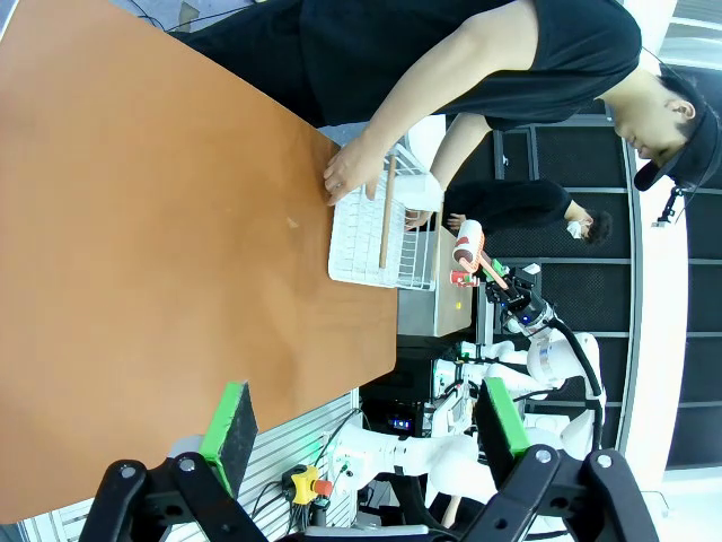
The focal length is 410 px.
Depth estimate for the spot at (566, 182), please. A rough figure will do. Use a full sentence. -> Seen from the camera, the spot at (566, 182) lies at a depth of 371 cm.
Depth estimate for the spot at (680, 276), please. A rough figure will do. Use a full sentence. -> Seen from the camera, the spot at (680, 276) lies at a depth of 299 cm.
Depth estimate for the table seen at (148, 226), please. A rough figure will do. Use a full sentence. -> Seen from the camera, the table seen at (148, 226) lies at a depth of 44 cm.
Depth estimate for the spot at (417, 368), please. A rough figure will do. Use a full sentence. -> Seen from the camera, the spot at (417, 368) lies at a depth of 209 cm.
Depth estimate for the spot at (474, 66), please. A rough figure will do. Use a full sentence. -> Seen from the camera, the spot at (474, 66) lies at a depth of 61 cm.
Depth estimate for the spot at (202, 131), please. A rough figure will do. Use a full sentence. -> Seen from the camera, the spot at (202, 131) lies at a depth of 51 cm.
